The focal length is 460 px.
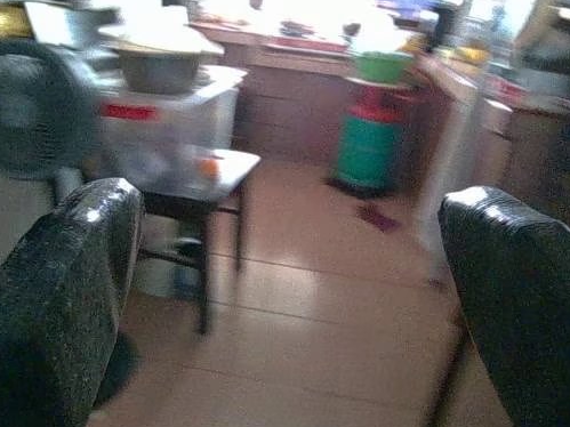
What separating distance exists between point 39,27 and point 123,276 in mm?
1117

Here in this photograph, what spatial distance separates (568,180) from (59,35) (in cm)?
121.2

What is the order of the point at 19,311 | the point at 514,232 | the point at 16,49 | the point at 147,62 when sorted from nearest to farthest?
the point at 19,311, the point at 514,232, the point at 16,49, the point at 147,62

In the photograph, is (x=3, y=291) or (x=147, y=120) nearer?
(x=3, y=291)

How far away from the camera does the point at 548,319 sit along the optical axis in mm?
69

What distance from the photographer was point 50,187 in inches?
35.73

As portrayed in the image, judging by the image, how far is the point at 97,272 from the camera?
7.4 centimetres

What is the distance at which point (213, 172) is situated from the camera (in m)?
1.20

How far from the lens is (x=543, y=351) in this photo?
0.234 ft

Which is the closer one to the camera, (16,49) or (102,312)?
(102,312)

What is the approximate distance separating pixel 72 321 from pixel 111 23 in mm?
1392

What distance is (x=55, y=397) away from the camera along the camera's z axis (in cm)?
6.2

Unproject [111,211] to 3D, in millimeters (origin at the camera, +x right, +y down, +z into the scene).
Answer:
(-31, 0, 81)

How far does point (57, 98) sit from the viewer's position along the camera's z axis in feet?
2.58

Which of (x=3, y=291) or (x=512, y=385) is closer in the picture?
(x=3, y=291)

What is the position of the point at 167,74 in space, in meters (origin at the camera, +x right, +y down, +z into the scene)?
(-0.265, -0.313, 1.024)

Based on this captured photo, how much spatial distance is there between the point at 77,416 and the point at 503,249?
72mm

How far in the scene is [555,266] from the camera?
6.8 centimetres

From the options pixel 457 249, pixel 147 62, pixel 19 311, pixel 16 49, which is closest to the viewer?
pixel 19 311

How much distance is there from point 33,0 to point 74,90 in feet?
1.22

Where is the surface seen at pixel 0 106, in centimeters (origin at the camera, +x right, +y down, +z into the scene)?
(-49.3, -18.5, 77.6)

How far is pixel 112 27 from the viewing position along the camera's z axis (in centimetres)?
103.8

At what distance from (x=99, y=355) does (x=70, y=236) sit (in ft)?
0.08
